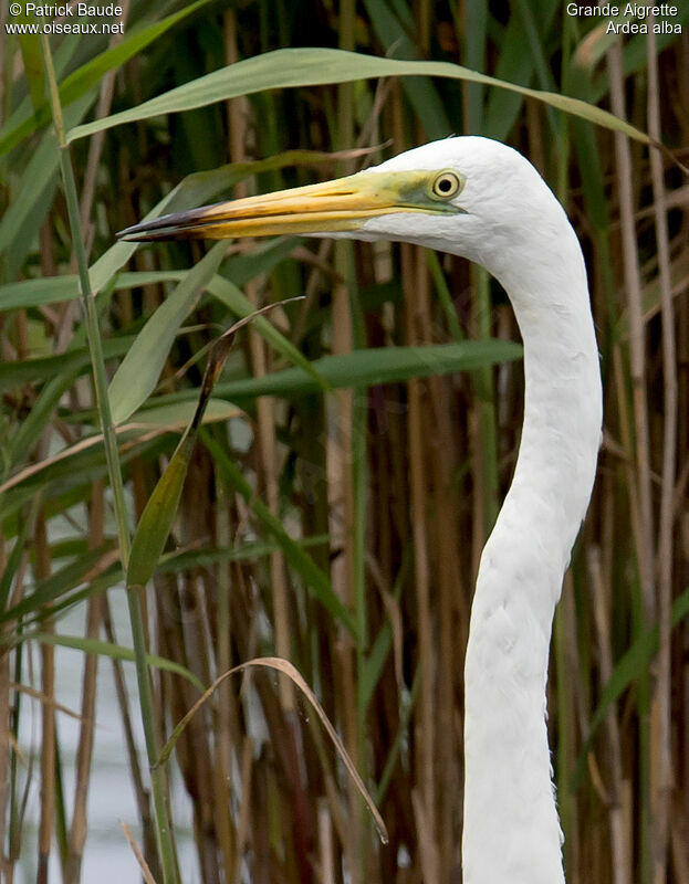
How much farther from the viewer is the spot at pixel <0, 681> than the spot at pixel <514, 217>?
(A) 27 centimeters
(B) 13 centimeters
(A)

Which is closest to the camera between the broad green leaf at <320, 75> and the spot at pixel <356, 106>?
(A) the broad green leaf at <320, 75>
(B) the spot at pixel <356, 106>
(A)

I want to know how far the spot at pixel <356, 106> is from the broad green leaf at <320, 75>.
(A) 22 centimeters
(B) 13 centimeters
(A)

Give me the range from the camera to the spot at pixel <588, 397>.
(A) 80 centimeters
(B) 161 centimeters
(A)

